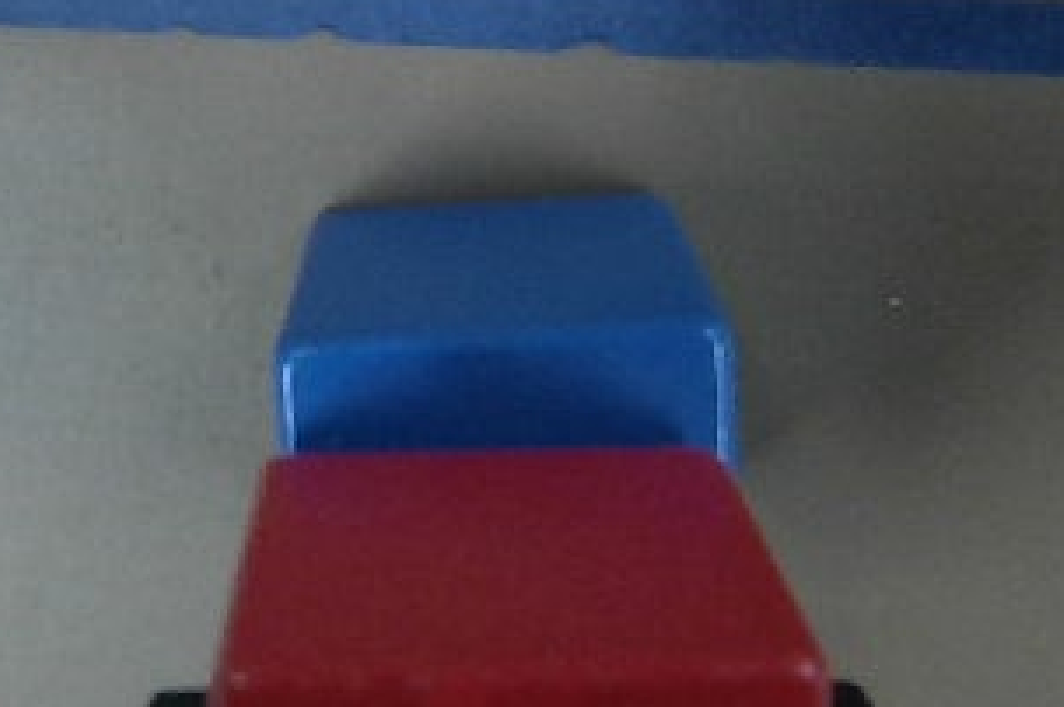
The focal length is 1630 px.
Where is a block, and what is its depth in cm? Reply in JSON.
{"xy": [456, 327], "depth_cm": 17.7}
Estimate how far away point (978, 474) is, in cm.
23.0
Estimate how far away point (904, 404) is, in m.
0.227
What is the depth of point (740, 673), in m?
0.133
